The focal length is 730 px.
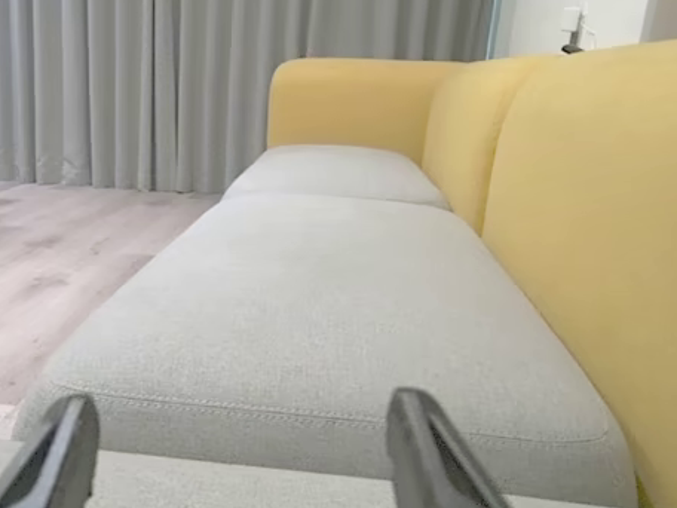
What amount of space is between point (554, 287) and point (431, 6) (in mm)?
2761

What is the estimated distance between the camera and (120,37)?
3.56 meters

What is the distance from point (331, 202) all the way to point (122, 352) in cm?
87.0

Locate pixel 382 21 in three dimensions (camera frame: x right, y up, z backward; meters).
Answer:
(0.183, 1.042, -3.563)

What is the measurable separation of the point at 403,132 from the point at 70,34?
179.9 centimetres

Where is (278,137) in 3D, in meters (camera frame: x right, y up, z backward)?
(-0.249, 0.464, -3.043)

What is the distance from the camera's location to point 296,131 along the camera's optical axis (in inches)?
117.61

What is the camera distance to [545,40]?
101.04 inches

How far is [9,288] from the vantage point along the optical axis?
192.5cm

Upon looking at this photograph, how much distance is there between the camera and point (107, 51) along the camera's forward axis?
3.56 meters

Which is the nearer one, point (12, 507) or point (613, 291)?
point (12, 507)

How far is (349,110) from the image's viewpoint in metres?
2.88

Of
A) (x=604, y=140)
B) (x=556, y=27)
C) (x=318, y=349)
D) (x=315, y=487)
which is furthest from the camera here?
(x=556, y=27)

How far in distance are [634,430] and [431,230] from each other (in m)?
0.65

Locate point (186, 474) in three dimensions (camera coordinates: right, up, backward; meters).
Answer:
(-0.092, -0.134, -0.426)

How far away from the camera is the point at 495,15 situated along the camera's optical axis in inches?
136.73

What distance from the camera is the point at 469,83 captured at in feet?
6.46

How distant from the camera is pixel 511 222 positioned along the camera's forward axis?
1.35 meters

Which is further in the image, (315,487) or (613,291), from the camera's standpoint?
(613,291)

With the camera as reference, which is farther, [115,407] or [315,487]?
[115,407]

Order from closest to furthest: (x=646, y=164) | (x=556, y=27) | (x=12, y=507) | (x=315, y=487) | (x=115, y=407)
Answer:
1. (x=12, y=507)
2. (x=315, y=487)
3. (x=115, y=407)
4. (x=646, y=164)
5. (x=556, y=27)

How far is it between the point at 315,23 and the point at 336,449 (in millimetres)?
3192

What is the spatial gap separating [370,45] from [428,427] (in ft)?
11.84
